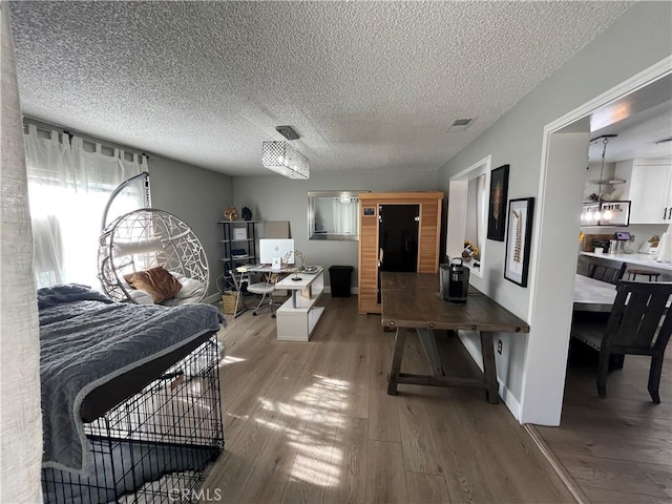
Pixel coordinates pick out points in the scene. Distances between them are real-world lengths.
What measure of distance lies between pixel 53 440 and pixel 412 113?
2745mm

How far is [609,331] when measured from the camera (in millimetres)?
2148

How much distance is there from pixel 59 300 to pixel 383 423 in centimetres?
249

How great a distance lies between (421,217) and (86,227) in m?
4.06

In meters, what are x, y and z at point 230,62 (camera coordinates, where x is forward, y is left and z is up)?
(1.49, 0.59, 1.06)

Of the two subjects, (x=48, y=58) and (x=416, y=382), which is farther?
(x=416, y=382)

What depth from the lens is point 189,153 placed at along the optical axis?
352 cm

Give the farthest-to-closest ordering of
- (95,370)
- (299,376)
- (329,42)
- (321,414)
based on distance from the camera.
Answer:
(299,376), (321,414), (329,42), (95,370)

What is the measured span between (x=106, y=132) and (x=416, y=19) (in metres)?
3.05

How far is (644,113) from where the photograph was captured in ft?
7.89

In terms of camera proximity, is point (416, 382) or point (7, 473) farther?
point (416, 382)

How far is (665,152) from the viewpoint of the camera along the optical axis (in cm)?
373

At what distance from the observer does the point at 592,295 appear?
2.56m

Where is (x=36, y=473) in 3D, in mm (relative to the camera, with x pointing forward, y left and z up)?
(521, 589, -434)

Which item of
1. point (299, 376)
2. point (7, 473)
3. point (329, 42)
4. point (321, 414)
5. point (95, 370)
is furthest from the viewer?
point (299, 376)

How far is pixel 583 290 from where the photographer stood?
2768 mm

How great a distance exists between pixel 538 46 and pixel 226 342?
374 cm

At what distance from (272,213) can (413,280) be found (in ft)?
10.9

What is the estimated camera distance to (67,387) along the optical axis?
914 mm

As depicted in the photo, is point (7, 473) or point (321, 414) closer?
point (7, 473)

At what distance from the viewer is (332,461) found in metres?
1.65

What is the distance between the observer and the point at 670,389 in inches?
91.0

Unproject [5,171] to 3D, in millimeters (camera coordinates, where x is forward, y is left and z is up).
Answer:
(480, 599, 146)
